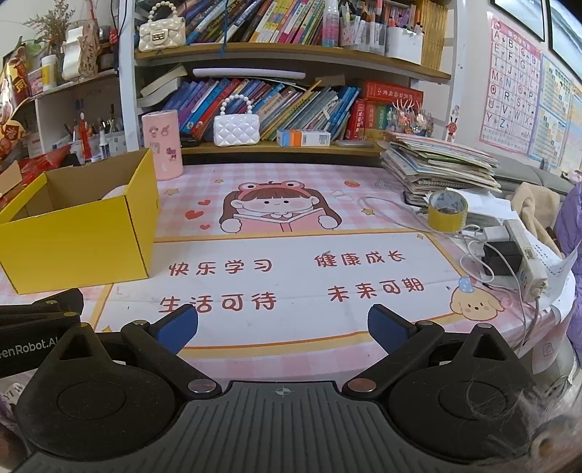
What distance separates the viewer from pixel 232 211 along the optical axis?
0.469m

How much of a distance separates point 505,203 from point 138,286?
2.583ft

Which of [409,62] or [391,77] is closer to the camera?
[409,62]

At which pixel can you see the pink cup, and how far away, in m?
[163, 144], 0.542 m

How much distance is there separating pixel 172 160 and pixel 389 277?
1.692ft

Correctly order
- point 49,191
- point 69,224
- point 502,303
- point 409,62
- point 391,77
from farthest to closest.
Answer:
point 391,77 → point 409,62 → point 49,191 → point 502,303 → point 69,224

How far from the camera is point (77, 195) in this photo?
0.401m

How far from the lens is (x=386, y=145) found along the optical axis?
2.515 feet

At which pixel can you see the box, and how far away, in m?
(78, 244), 0.255 m

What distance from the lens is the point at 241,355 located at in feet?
0.784

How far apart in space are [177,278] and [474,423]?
0.332 m

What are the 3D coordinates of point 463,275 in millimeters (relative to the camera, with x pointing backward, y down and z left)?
(-341, 51, -274)

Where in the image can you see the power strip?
(524,251)

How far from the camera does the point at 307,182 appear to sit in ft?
1.942

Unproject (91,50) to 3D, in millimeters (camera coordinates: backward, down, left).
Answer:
(-462, -523, 518)

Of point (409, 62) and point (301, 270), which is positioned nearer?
point (301, 270)

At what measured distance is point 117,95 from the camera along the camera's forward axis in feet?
2.521

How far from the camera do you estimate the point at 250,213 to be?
1.524 ft

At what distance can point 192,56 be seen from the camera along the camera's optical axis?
1.998 feet

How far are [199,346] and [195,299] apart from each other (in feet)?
0.212
